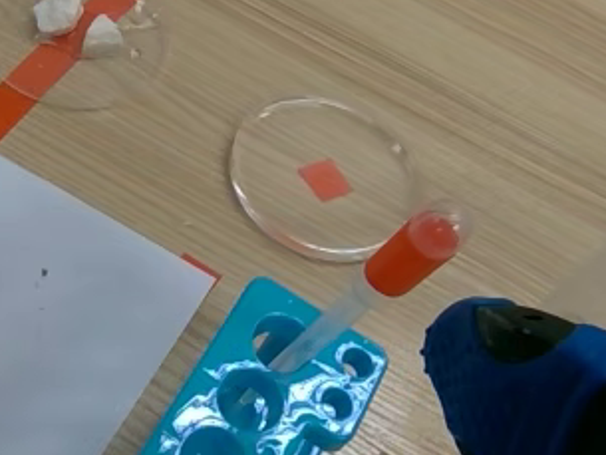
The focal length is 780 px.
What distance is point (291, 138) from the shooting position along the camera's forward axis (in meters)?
0.39

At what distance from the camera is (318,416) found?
0.23 metres

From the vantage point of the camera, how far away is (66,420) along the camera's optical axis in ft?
0.91

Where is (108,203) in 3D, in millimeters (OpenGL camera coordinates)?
(-86, 11, -337)

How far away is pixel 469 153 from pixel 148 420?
22.7 centimetres

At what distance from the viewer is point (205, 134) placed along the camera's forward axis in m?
0.38

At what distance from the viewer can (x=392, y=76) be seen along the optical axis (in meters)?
0.44

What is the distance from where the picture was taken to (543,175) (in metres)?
0.43

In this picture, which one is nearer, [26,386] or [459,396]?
[459,396]

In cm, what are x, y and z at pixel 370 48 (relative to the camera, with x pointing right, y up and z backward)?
(3.5, 9.7, -44.7)

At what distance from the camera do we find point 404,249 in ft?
0.57

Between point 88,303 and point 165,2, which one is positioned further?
point 165,2

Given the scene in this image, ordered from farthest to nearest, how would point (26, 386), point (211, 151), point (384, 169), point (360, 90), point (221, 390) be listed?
point (360, 90) → point (384, 169) → point (211, 151) → point (26, 386) → point (221, 390)

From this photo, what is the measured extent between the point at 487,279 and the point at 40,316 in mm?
207

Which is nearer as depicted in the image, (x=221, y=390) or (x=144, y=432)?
(x=221, y=390)

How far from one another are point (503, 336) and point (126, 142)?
28.4 cm

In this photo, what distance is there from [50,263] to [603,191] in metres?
0.29

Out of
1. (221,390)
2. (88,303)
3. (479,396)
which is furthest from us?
(88,303)

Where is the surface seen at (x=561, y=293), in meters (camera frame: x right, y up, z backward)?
(0.117, -0.031, -0.374)

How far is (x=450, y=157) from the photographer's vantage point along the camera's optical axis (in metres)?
0.42

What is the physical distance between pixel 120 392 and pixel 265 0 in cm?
24.6

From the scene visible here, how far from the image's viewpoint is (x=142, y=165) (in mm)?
354

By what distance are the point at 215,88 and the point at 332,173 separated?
73 millimetres
